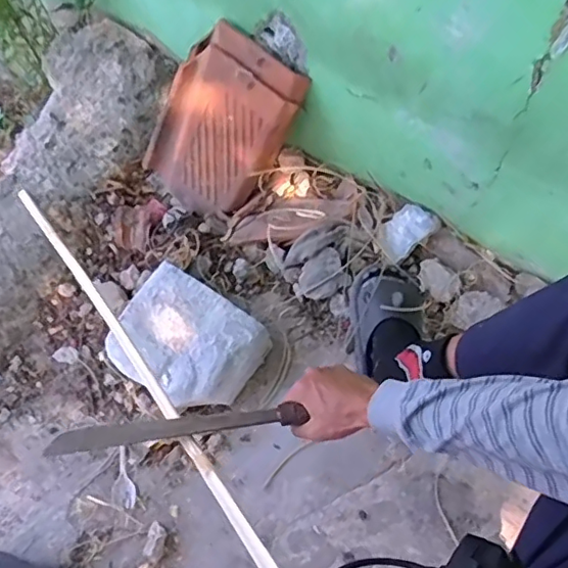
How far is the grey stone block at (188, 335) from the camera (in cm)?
100.4
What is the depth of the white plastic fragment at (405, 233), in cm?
105.5
